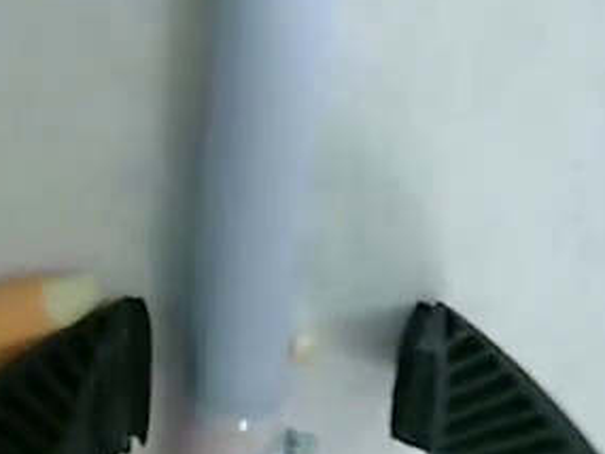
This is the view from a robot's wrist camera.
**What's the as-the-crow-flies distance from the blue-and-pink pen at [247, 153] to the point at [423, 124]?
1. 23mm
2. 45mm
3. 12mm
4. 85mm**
1

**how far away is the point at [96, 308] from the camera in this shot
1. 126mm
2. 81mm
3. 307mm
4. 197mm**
1

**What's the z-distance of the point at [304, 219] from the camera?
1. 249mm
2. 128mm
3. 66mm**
2

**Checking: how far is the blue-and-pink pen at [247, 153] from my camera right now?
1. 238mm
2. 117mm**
2

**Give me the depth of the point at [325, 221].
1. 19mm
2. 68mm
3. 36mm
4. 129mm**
4

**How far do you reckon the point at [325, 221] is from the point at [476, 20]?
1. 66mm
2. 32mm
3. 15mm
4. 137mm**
2

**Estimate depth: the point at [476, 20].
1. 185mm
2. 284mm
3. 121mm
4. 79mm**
3

